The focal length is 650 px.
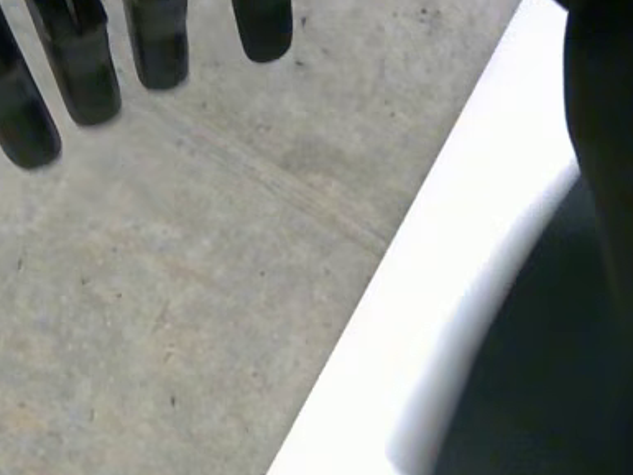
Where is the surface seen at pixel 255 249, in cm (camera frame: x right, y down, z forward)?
(-5.2, 1.1, 55.3)

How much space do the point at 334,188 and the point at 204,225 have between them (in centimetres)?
12.1

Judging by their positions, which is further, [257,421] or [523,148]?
[257,421]

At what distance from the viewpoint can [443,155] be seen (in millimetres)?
595

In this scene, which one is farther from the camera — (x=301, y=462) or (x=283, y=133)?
(x=283, y=133)

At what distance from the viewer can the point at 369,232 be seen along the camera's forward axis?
0.585 metres

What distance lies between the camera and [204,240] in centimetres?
54.1

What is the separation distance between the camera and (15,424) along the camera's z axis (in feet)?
1.573

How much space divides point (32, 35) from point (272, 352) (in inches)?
12.74

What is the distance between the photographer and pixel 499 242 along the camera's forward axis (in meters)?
0.386

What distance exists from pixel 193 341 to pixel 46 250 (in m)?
0.137

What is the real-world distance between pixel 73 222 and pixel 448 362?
32.1 cm

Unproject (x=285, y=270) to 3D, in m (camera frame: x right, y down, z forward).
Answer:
(-0.027, 0.029, 0.558)

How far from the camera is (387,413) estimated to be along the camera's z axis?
38.7 cm

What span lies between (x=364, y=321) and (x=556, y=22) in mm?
275

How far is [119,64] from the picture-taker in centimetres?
54.0

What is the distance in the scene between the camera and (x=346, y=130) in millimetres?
590

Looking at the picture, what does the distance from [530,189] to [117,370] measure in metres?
0.337

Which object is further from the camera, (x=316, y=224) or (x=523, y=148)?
(x=316, y=224)

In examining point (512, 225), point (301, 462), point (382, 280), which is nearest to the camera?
point (512, 225)

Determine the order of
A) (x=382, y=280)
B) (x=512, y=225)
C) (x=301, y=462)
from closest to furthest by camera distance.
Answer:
(x=512, y=225) < (x=301, y=462) < (x=382, y=280)

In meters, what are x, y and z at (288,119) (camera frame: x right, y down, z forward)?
(-0.025, -0.102, 0.576)

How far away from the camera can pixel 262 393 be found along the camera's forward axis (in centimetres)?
53.8
